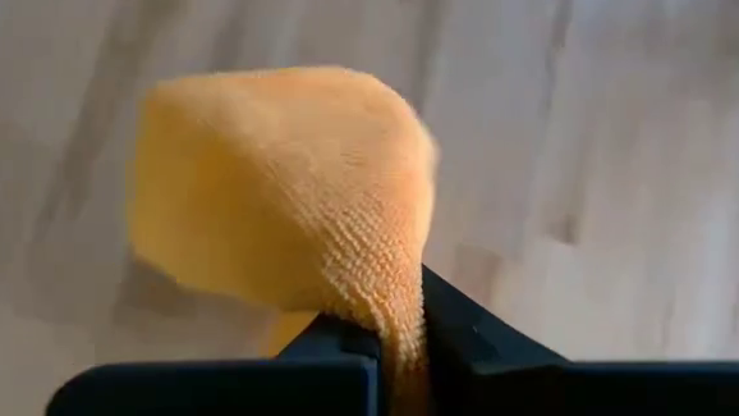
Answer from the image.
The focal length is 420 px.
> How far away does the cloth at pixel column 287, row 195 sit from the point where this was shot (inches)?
Roughly 3.5 inches
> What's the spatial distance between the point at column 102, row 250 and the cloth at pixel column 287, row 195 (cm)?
Roughly 16.4 centimetres
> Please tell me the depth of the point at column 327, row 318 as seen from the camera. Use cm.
Roughly 7.2 centimetres
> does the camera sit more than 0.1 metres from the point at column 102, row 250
Yes
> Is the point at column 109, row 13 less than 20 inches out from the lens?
Yes
